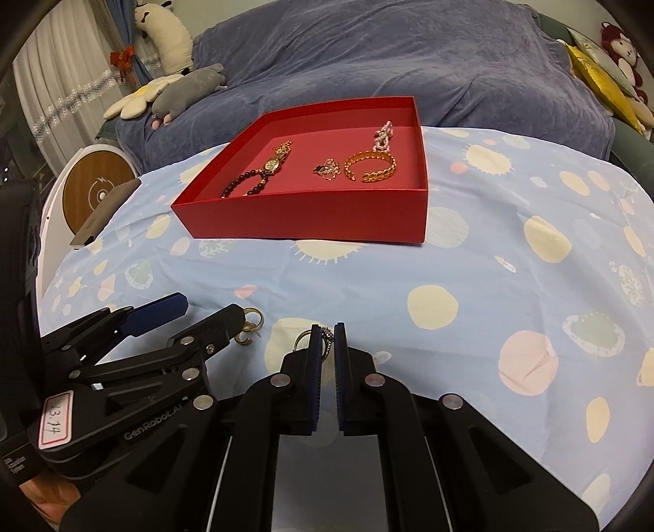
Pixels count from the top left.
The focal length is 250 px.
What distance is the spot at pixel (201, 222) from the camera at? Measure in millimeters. It's 224 millimeters away.
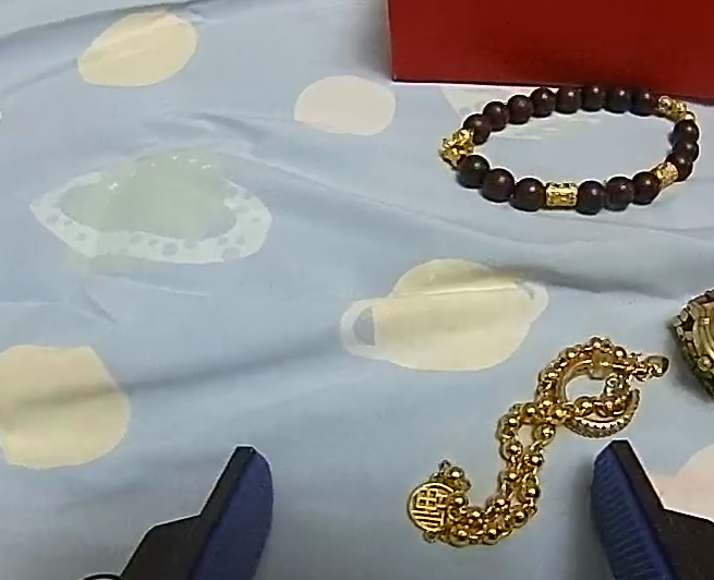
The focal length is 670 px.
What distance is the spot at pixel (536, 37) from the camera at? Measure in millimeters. It's 178 millimeters away.
